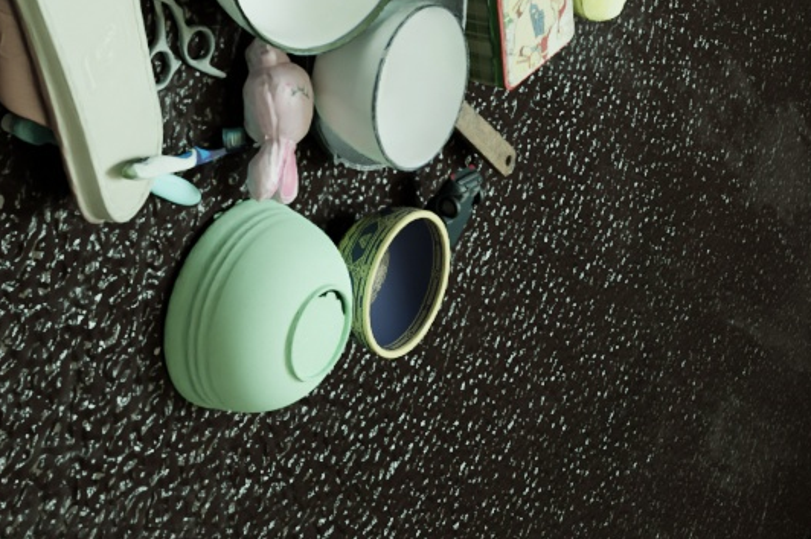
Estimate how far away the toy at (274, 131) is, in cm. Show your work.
Edge pixels: (278, 48), (278, 201)
Real size ≈ 10.0 cm
Size in pixels = 201 − 48 = 153 px
Focal length ≈ 1400 px
Distance = focal length × real size ÷ size in pixels = 1400 × 10.0 ÷ 153 = 91.5 cm
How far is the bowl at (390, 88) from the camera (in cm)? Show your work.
Edge pixels: (414, 6), (413, 171)
Real size ≈ 11.2 cm
Size in pixels = √((414 − 413)² + (171 − 6)²) = 165 px
Distance = focal length × real size ÷ size in pixels = 1400 × 11.2 ÷ 165 = 95.0 cm
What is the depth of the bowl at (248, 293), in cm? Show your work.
Edge pixels: (257, 200), (257, 413)
Real size ≈ 14.5 cm
Size in pixels = 413 − 200 = 213 px
Distance = focal length × real size ÷ size in pixels = 1400 × 14.5 ÷ 213 = 95.3 cm
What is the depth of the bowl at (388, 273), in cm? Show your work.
Edge pixels: (395, 208), (395, 358)
Real size ≈ 11.4 cm
Size in pixels = 358 − 208 = 150 px
Distance = focal length × real size ÷ size in pixels = 1400 × 11.4 ÷ 150 = 106.4 cm
